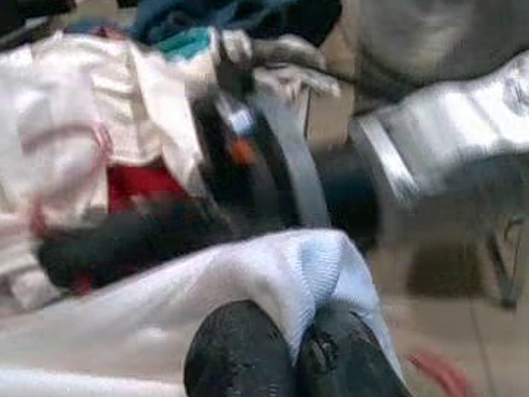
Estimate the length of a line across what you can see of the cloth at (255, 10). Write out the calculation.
Physical span ≈ 25.2 cm
Edges: (138, 10), (340, 10)
Apparent span = 340 - 138 = 202 px
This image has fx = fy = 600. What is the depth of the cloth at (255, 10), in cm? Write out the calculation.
Distance from the camera = focal length · physical span / apparent span = 600 · 25.2 / 202 = 74.9 cm
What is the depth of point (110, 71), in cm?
61.2
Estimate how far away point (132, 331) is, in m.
0.12
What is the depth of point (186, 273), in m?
0.11
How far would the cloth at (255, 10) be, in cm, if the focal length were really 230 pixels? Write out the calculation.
Distance from the camera = focal length · physical span / apparent span = 230 · 25.2 / 202 = 28.7 cm
